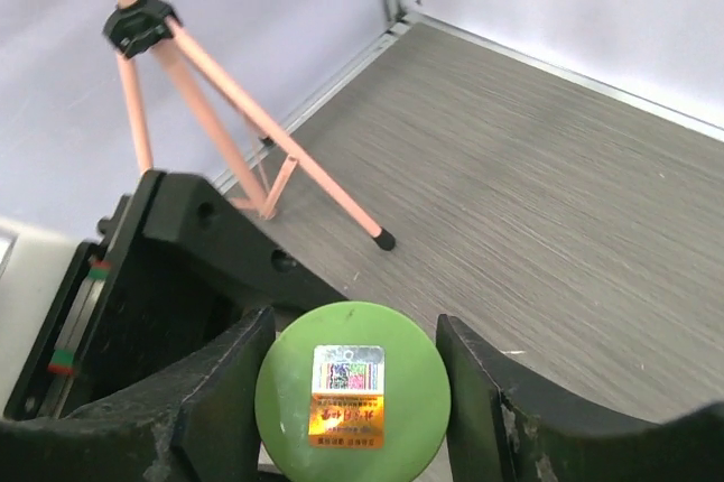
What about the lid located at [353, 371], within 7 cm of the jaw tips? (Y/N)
Y.
